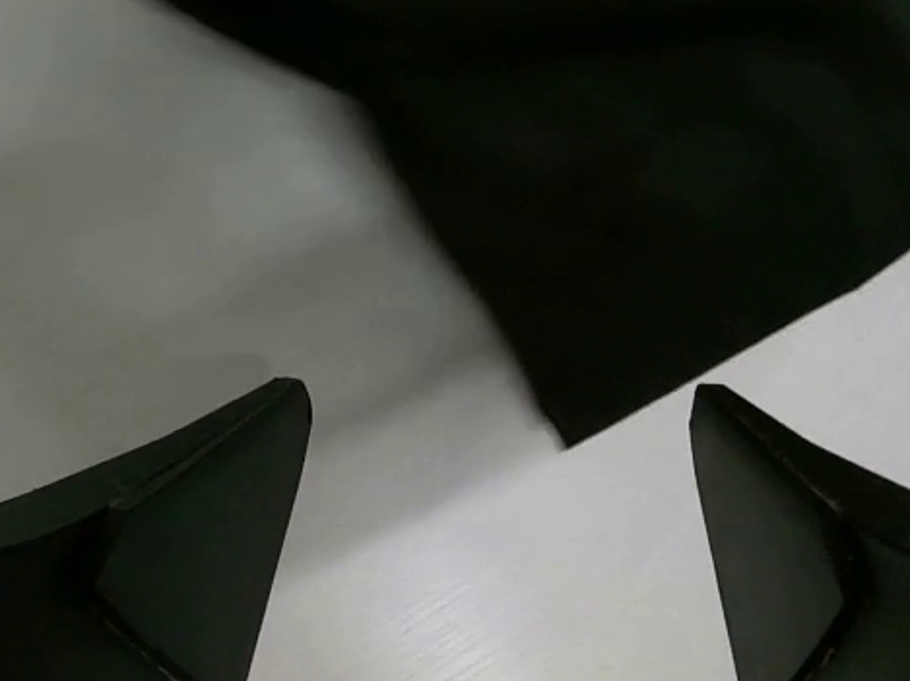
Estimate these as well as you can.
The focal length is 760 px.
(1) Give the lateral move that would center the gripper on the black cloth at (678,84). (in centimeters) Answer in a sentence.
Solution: The lateral move that lines the hand up with the black cloth is 4.0 cm right.
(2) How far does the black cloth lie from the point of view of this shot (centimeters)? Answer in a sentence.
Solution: The black cloth has a depth from the camera of 17.2 cm.
